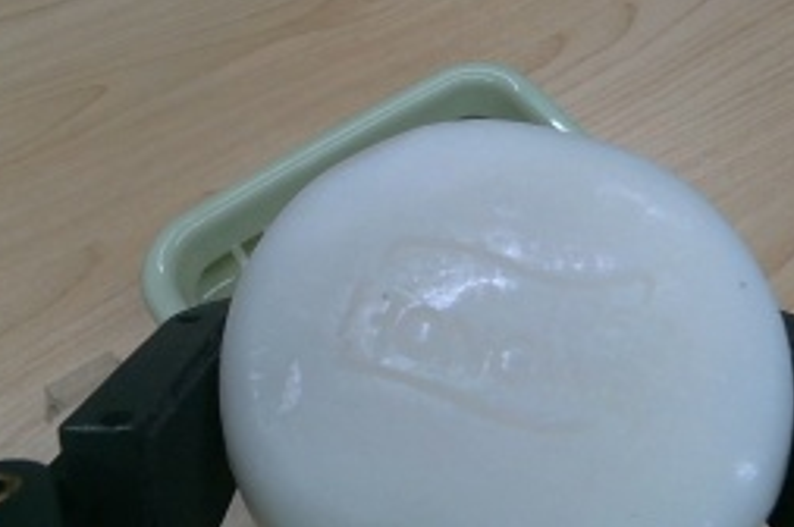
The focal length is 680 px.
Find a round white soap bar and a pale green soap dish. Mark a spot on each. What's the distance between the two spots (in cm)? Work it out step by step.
Round white soap bar: pixel (506, 368), depth ≈ 7.0 cm
Pale green soap dish: pixel (202, 249), depth ≈ 17.5 cm
Gap in the image plane ≈ 6.7 cm
Depth gap = 17.5 - 7.0 = 10.5 cm
Distance = √(gap in the image plane² + depth gap²) = √(6.7² + 10.5²) = 12.5 cm
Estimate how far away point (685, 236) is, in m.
0.075
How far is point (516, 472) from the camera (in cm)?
6.7
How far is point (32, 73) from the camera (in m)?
0.235
